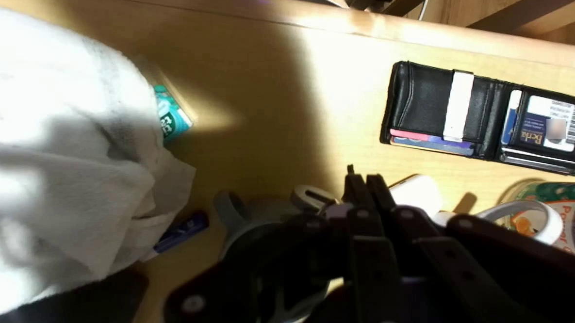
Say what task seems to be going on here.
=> The gripper is over a cluttered table, perhaps to pick up or tidy something, but the exact task isn't clear.
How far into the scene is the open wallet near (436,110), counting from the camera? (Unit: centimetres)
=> 34.7 cm
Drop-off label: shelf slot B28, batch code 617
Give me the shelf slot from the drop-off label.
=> Slot B28
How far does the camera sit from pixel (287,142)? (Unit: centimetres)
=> 34.7 cm
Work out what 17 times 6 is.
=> 102
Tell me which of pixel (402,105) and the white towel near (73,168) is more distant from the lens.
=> pixel (402,105)
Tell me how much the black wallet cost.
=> I can't tell what the wallet cost from a photo.
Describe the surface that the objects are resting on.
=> They are resting on a light, wood-coloured surface that looks like a tabletop.
